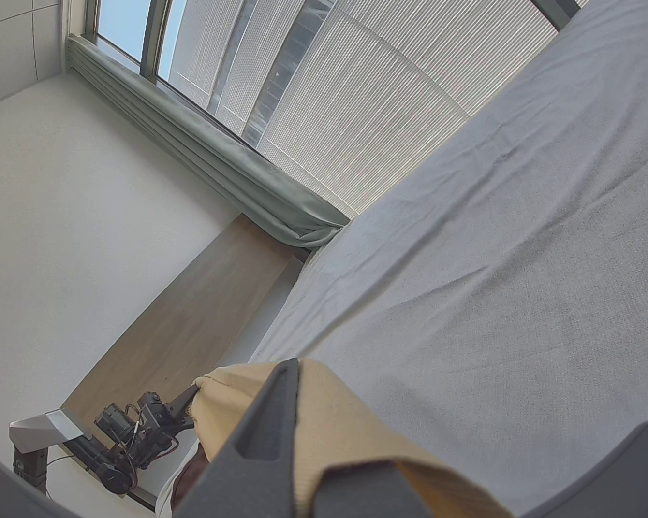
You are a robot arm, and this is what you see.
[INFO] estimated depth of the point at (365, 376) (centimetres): 39
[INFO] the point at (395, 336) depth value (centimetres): 40
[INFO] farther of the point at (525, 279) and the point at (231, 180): point at (231, 180)
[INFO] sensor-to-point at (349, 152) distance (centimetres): 113
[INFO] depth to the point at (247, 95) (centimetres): 109
